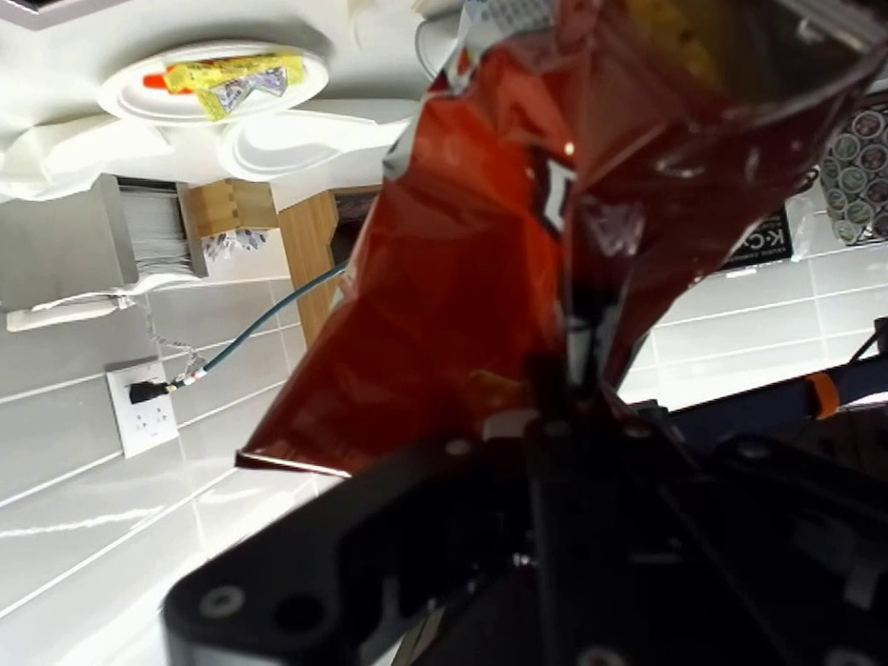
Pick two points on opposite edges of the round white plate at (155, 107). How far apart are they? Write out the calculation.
Actual size ~ 14.7 cm
Edge pixels: (98, 100), (325, 66)
Size in the image = sqrt((325 - 98)**2 + (100 - 66)**2) = 230 px
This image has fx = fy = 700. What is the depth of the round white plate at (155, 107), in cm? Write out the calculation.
Distance = focal length * actual size / size in the image = 700 * 14.7 / 230 = 44.7 cm
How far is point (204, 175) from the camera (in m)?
0.782
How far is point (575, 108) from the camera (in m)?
0.123
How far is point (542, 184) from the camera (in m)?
0.133
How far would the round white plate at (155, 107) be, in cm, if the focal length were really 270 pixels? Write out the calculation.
Distance = focal length * actual size / size in the image = 270 * 14.7 / 230 = 17.3 cm
